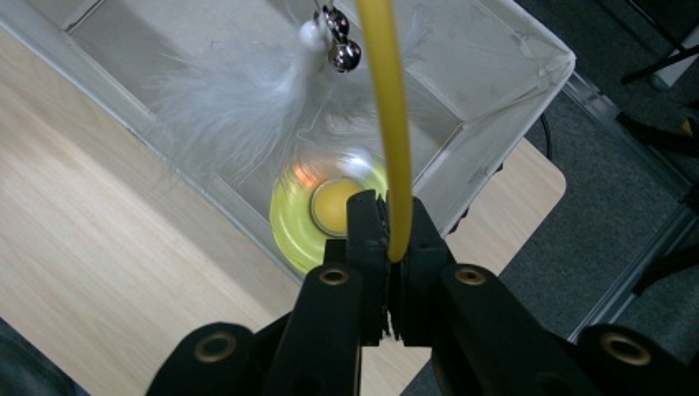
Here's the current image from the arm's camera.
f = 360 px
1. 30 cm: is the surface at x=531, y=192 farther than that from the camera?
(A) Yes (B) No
(A) Yes
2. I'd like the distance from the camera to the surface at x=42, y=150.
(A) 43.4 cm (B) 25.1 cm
(A) 43.4 cm
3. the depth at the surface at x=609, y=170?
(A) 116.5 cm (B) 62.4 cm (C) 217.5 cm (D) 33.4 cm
(A) 116.5 cm
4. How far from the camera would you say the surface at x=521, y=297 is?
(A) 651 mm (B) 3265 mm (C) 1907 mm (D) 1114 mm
(D) 1114 mm
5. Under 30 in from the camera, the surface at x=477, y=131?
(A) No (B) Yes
(B) Yes
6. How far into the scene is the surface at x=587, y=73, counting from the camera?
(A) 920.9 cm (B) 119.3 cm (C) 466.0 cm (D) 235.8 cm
(B) 119.3 cm
